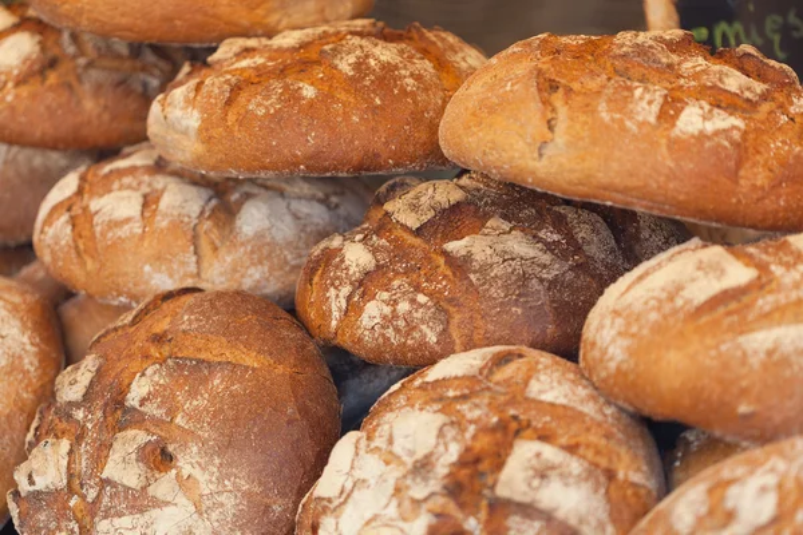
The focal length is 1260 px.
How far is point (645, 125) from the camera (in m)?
0.721
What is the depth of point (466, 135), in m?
0.771
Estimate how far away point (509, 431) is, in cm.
70.3
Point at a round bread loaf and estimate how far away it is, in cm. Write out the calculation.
Position in the image: (467, 270)
Opposite edges: (296, 297), (684, 236)
Span in pixels = sqrt((684 - 296)**2 + (297 - 236)**2) = 393 px
Physical span ~ 26.0 cm
Distance = focal length * physical span / span in pixels = 1260 * 26.0 / 393 = 83.4 cm
